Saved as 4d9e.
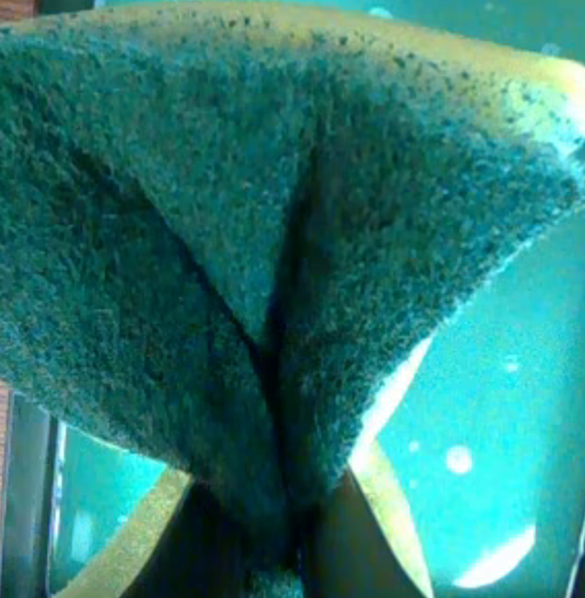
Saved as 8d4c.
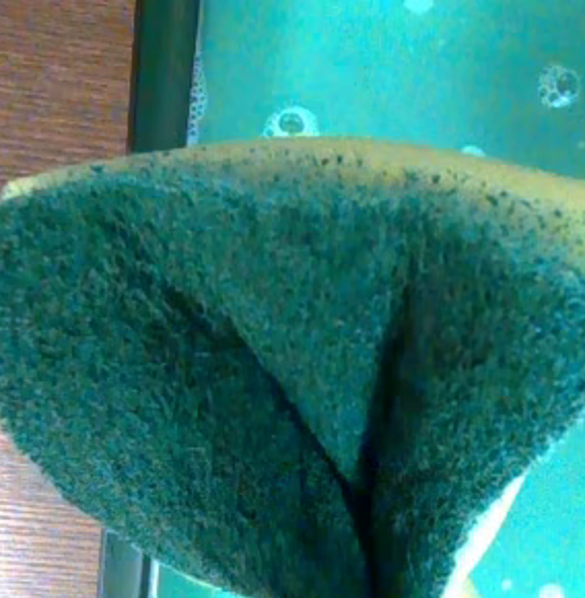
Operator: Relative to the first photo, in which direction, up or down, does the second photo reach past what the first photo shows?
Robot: up
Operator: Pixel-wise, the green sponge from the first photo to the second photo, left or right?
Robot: right
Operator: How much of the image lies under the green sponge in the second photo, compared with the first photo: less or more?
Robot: less
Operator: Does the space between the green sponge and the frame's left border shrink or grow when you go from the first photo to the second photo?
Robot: grow
